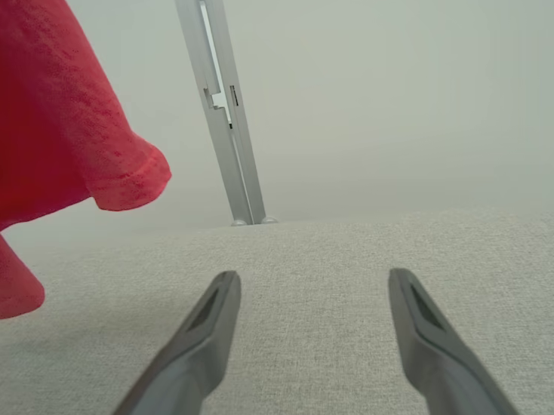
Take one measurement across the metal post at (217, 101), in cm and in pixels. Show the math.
Real size ≈ 7.7 cm
Edges: (202, 105), (242, 96)
Size in the image = √((242 − 202)² + (105 − 96)²) = 41 px
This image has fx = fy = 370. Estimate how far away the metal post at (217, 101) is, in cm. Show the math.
Distance = focal length × real size ÷ size in the image = 370 × 7.7 ÷ 41 = 69.5 cm
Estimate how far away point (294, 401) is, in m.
0.223
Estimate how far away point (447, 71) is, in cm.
61.1
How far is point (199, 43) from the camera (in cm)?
63.9
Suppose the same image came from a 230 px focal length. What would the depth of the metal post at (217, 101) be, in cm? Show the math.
Distance = focal length × real size ÷ size in the image = 230 × 7.7 ÷ 41 = 43.2 cm
